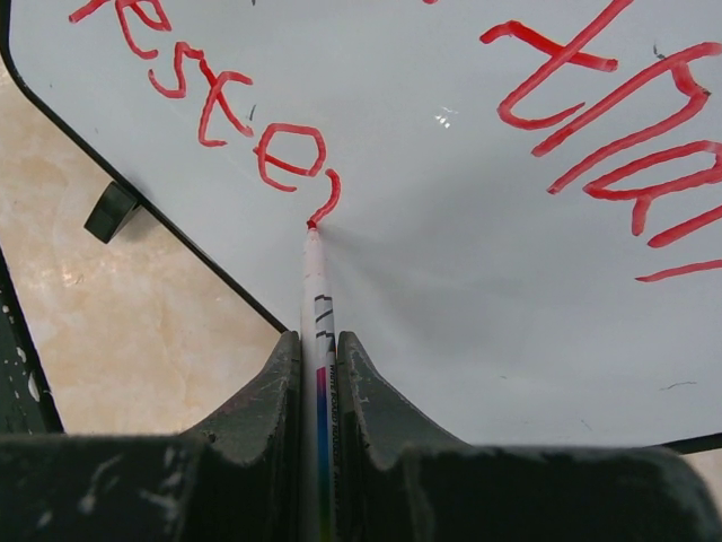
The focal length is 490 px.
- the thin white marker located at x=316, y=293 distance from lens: 15 cm
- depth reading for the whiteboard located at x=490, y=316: 17 cm
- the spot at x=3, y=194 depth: 23 cm
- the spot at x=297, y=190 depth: 18 cm
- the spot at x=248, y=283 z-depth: 22 cm
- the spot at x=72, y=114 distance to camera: 21 cm
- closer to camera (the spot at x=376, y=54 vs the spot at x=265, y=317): the spot at x=376, y=54
